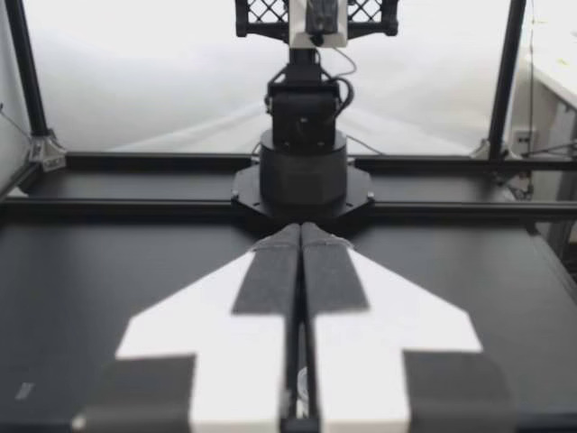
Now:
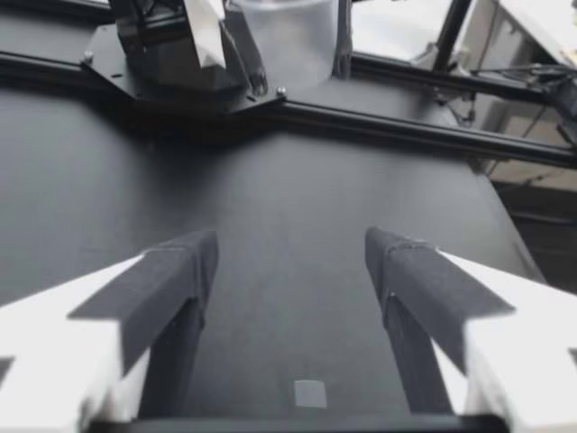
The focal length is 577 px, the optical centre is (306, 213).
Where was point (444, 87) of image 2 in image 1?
[502, 171]
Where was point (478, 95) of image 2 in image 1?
[533, 172]
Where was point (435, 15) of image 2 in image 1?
[484, 117]
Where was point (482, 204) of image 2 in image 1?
[538, 256]
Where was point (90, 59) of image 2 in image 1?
[237, 195]
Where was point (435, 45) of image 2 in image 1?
[486, 140]
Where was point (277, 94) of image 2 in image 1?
[367, 198]
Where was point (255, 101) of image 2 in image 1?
[352, 206]
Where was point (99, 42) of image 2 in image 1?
[240, 183]
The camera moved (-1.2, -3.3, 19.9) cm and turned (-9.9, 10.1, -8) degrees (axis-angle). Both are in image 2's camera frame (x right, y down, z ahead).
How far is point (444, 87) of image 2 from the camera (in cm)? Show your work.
In image 1: (502, 171)
Lens distortion: small
Without the rotation = (502, 171) rotated by (9.9, -10.1, 8) degrees = (408, 93)
Parallax in x = 408 − 444 = -36 px
Pixels from centre = 408 − 306 = 102 px
Depth = (focal length × move right − pixels from centre × move ahead) / parallax = (577 × (-1.2) − 102 × 19.9) / (-36) = (-692.4 − 2029.8) / (-36) = -2722.2 / (-36) = 75.6 cm
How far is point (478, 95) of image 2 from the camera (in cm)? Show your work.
In image 1: (533, 172)
Lens distortion: small
Without the rotation = (533, 172) rotated by (9.9, -10.1, 8) degrees = (436, 99)
Parallax in x = 436 − 478 = -42 px
Pixels from centre = 436 − 306 = 130 px
Depth = (focal length × move right − pixels from centre × move ahead) / parallax = (577 × (-1.2) − 130 × 19.9) / (-42) = (-692.4 − 2587) / (-42) = -3279.4 / (-42) = 78.1 cm
